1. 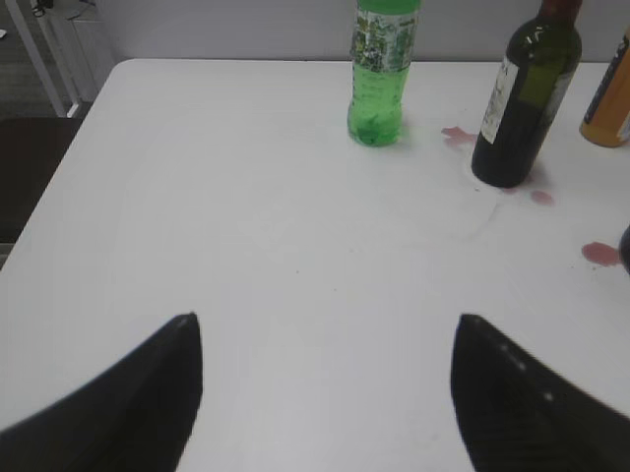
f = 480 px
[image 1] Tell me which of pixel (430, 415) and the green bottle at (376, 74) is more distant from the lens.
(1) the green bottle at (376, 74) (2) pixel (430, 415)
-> 1
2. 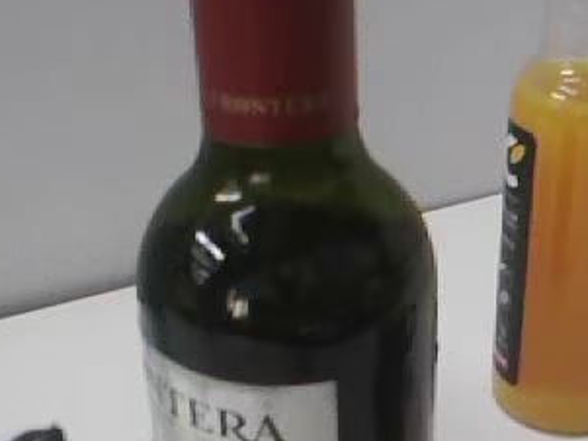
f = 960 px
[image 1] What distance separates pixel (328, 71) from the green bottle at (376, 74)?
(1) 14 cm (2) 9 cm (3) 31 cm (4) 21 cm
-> 4
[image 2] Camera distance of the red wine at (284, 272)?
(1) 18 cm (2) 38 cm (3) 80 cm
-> 1
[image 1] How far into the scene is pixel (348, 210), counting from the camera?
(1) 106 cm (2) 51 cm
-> 2
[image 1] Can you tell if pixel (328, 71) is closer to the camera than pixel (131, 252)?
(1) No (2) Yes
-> 1
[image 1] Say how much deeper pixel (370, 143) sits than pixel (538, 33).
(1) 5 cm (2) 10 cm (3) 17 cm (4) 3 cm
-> 3
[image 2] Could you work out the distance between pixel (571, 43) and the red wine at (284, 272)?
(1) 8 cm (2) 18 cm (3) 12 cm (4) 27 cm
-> 2
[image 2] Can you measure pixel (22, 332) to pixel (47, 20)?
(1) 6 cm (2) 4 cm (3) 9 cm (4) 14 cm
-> 4
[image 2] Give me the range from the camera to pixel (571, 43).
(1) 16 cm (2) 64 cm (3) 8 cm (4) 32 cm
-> 4
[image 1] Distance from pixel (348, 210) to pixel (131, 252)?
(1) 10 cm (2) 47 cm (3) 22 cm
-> 3
